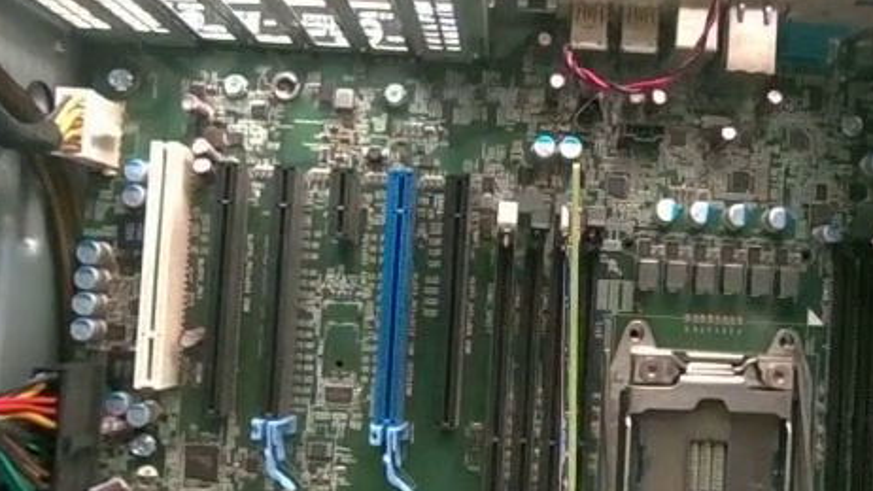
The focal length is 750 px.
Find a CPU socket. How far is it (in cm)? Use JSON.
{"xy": [700, 422], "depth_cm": 27.0}
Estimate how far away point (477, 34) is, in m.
0.248
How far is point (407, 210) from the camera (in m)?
0.264
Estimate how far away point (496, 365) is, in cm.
27.0
